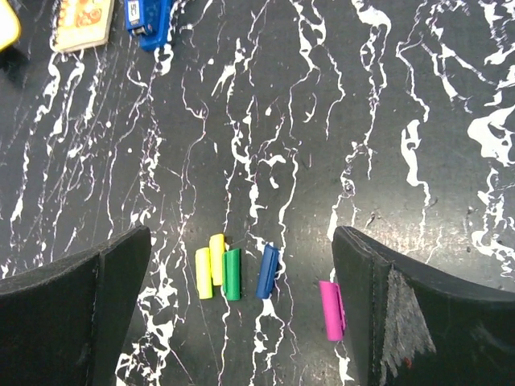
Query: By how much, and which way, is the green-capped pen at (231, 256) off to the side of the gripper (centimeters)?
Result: 1.3 cm to the left
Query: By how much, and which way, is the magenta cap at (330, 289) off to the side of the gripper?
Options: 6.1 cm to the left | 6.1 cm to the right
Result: 6.1 cm to the right
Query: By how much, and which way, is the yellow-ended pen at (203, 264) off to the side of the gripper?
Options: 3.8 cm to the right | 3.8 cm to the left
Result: 3.8 cm to the left
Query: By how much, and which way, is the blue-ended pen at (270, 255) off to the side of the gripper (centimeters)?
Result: 1.9 cm to the right
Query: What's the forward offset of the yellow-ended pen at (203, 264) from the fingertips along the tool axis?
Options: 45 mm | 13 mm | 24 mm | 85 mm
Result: 45 mm
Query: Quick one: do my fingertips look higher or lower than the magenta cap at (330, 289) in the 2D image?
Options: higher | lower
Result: higher
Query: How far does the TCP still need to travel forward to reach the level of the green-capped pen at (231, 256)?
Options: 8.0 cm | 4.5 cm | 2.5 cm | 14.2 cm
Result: 4.5 cm
